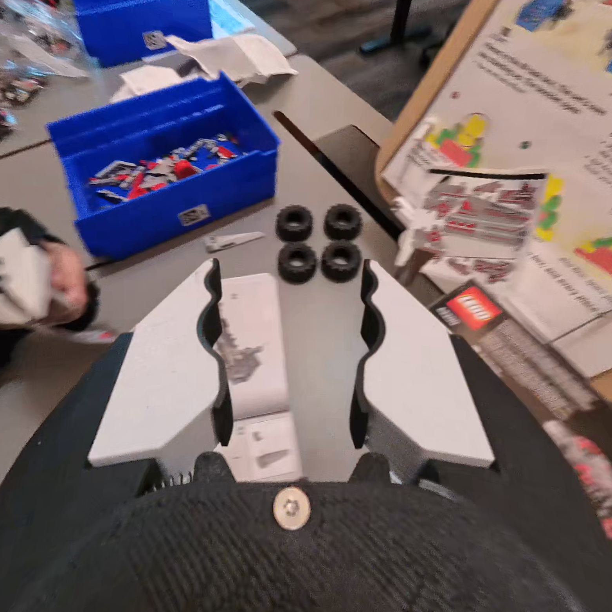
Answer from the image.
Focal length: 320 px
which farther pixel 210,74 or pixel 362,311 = Pixel 210,74.
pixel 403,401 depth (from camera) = 2.9 inches.
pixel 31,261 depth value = 8.0 inches.
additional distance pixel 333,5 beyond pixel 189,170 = 71.8 inches.
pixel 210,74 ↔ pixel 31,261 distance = 23.7 inches.
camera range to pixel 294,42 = 82.2 inches.
